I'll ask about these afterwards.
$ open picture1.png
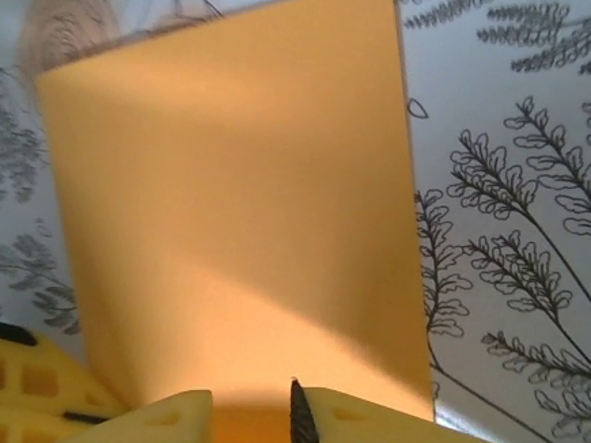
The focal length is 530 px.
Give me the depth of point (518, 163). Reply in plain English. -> 88mm, roughly.
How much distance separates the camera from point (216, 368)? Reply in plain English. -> 127mm, roughly.
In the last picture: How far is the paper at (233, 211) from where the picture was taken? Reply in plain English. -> That's 116mm.
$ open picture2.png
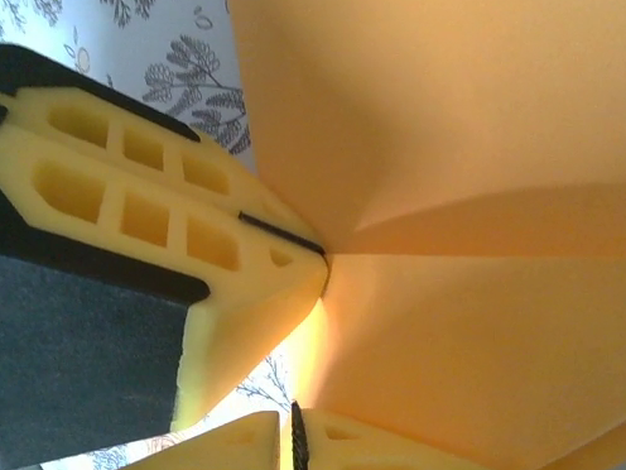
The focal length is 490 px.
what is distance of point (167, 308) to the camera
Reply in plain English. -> Depth: 65mm.
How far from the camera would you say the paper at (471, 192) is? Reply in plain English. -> It's 82mm away.
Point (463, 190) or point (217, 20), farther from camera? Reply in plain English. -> Point (217, 20) is the farther one.
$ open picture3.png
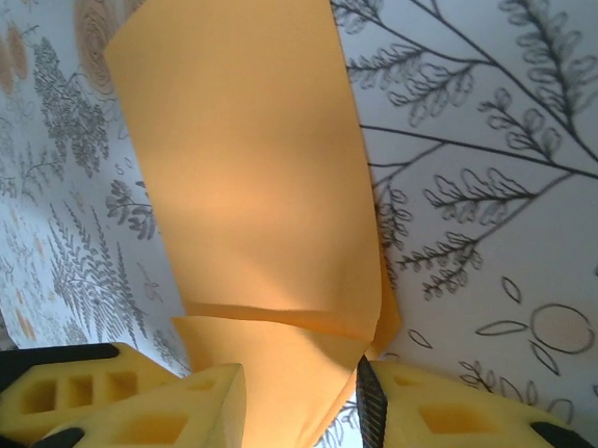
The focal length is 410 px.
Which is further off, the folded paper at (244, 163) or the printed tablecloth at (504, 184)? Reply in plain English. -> The folded paper, it's more distant.
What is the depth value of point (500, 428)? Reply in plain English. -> About 61mm from the camera.
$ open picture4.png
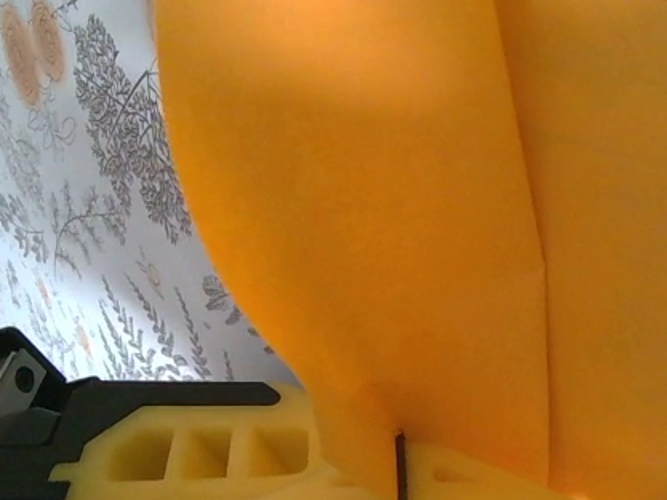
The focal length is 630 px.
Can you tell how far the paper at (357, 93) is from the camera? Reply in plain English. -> The camera is 74mm from the paper at (357, 93).
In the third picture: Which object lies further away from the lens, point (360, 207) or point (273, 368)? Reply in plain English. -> The more distant is point (273, 368).
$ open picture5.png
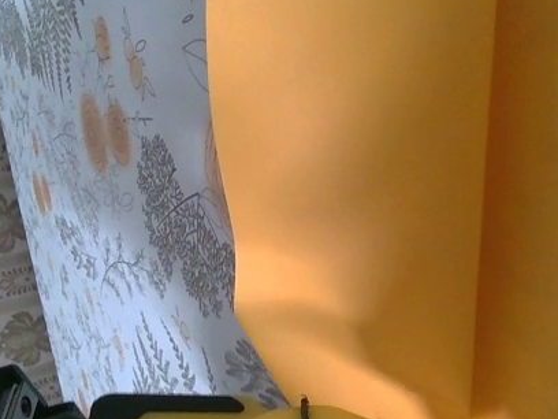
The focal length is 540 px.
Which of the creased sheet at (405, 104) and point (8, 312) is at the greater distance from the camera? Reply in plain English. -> Point (8, 312).
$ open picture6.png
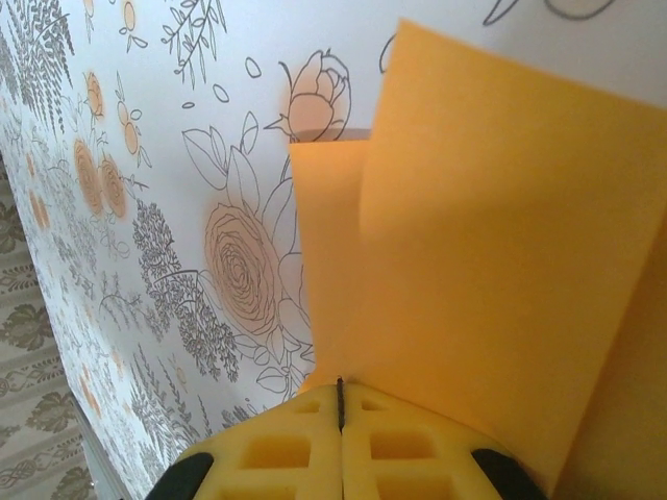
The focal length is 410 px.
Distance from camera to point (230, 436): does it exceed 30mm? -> yes
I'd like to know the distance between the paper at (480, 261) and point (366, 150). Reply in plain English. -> 26mm or so.
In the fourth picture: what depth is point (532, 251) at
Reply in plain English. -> Depth: 80mm.
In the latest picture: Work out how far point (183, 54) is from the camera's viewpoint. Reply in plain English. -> Point (183, 54) sits about 109mm away.
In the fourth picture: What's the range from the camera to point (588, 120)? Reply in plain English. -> 71mm or so.
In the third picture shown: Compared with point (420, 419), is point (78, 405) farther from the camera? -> yes
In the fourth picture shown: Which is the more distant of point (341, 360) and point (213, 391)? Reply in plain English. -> Point (213, 391) is the farther one.
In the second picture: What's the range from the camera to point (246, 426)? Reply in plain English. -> Estimated at 80mm.
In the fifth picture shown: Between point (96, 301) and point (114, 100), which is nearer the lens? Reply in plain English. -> Going with point (114, 100).
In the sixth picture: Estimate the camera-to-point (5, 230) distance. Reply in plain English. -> 504mm, roughly.
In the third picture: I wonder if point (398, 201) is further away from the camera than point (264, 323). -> no
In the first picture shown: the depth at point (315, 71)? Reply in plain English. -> 101mm.
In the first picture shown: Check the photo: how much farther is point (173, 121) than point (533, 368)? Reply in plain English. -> 28mm behind.
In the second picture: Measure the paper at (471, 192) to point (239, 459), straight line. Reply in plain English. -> They're about 55mm apart.
